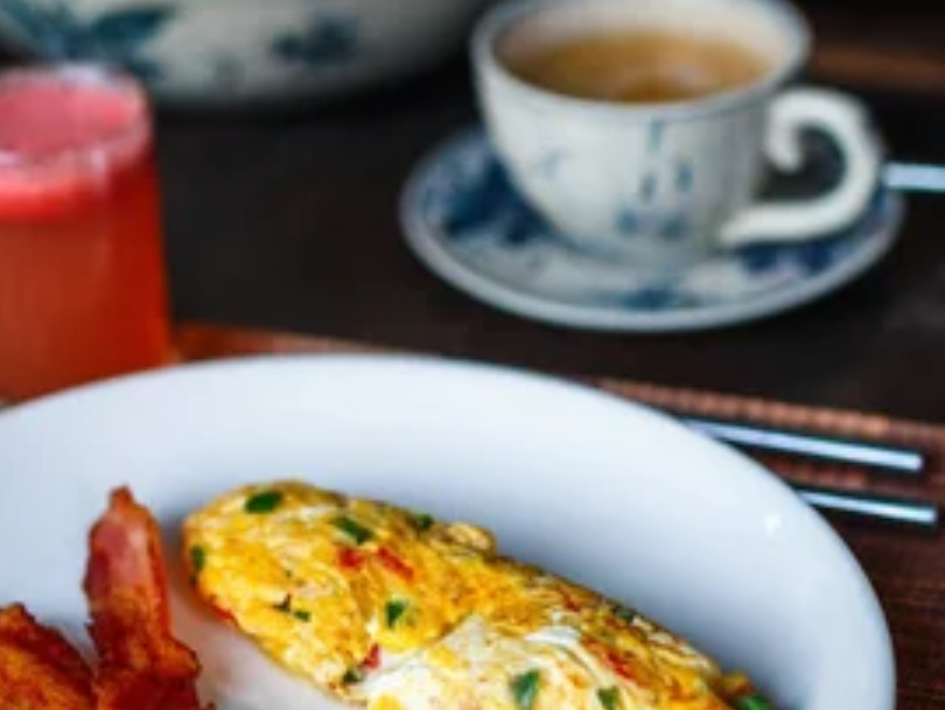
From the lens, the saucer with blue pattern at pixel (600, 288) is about 1036 mm away.
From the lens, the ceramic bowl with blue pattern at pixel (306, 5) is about 1110 mm away.
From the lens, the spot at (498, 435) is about 940 mm away.
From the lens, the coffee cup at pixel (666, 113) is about 1008 mm away.
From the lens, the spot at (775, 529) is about 886 mm away.
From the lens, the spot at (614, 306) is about 1023 mm away.
